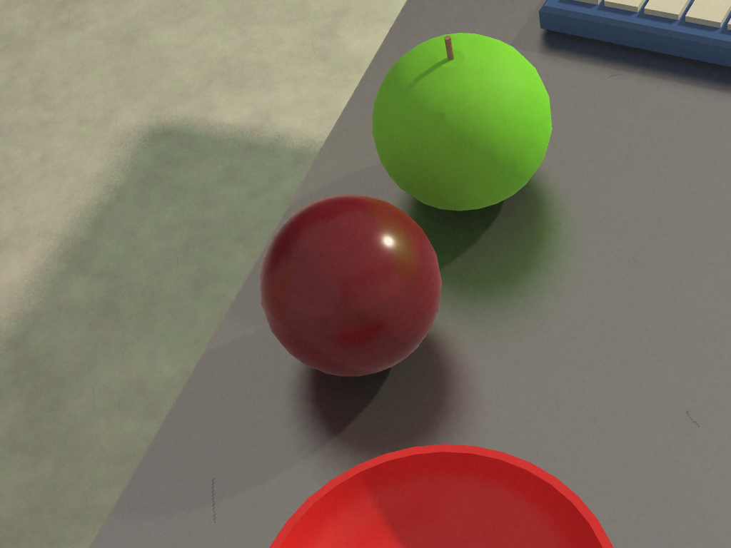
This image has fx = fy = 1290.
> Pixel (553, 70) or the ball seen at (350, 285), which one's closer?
That would be the ball seen at (350, 285).
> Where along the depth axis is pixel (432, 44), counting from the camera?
Depth: 51.0 cm.
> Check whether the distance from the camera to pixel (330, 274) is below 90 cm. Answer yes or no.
yes
